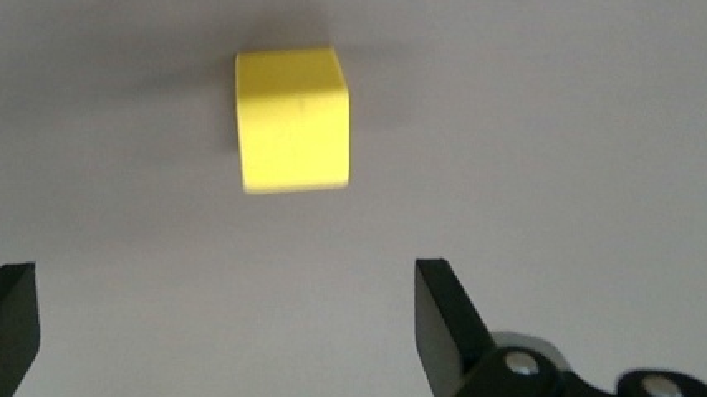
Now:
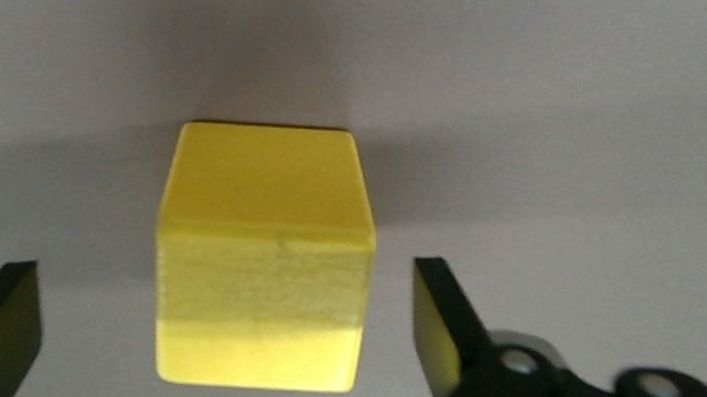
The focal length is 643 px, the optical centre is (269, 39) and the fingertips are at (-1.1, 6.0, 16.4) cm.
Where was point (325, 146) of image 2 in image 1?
[319, 56]
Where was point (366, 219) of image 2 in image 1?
[344, 84]
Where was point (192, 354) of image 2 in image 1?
[262, 176]
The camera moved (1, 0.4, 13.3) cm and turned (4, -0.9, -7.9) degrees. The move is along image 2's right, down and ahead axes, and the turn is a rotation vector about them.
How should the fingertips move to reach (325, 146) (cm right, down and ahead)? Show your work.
Match in image 1: (319, 56)
Lens distortion: small
Without the rotation = (319, 56) rotated by (-4, 0.9, 7.9) degrees = (323, 108)
Parallax in y = 108 − 146 = -38 px
Pixels from centre = 108 − 39 = 69 px
Depth = (focal length × move down − pixels from centre × move ahead) / parallax = (643 × 0.4 − 69 × 13.3) / (-38) = (257.2 − 917.7) / (-38) = -660.5 / (-38) = 17.4 cm
Right of the camera = (x − centre x) × depth / focal length = (325 − 269) × 17.4 / 643 = 1.5 cm
Down from the camera = (y − centre y) × depth / focal length = (146 − 39) × 17.4 / 643 = 2.9 cm
From the fingertips = (right, down, depth) − fingertips = (1.5, 2.9, 17.4) − (-1.1, 6.0, 16.4) = (2.6, -3.1, 1.0) cm
Between the fingers? no
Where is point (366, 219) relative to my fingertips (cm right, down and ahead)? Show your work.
Match in image 1: (344, 84)
Lens distortion: small
Without the rotation = (344, 84) rotated by (-4, 0.9, 7.9) degrees = (345, 140)
Parallax in y = 140 − 219 = -79 px
Pixels from centre = 140 − 39 = 101 px
Depth = (focal length × move down − pixels from centre × move ahead) / parallax = (643 × 0.4 − 101 × 13.3) / (-79) = (257.2 − 1343.3) / (-79) = -1086.1 / (-79) = 13.7 cm
Right of the camera = (x − centre x) × depth / focal length = (366 − 269) × 13.7 / 643 = 2.1 cm
Down from the camera = (y − centre y) × depth / focal length = (219 − 39) × 13.7 / 643 = 3.8 cm
From the fingertips = (right, down, depth) − fingertips = (2.1, 3.8, 13.7) − (-1.1, 6.0, 16.4) = (3.2, -2.2, -2.7) cm
Between the fingers? no
